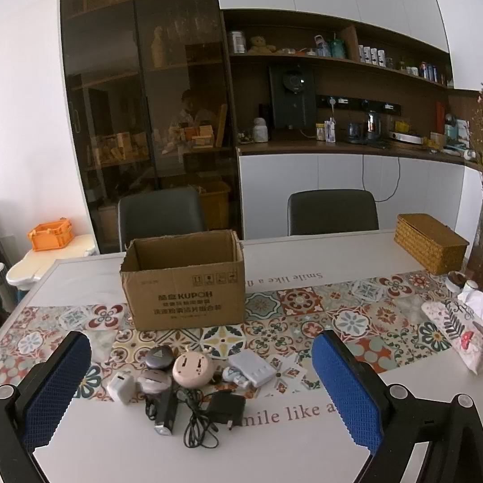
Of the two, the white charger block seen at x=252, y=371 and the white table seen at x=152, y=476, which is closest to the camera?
That's the white table.
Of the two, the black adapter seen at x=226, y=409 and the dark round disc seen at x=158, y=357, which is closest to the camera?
That's the black adapter.
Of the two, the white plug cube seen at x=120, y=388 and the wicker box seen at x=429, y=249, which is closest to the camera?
That's the white plug cube.
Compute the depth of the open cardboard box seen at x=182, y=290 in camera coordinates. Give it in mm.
The depth is 505 mm.
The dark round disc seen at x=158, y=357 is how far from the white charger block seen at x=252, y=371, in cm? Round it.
Straight line: 17 cm.
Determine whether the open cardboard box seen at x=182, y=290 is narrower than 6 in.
Nope
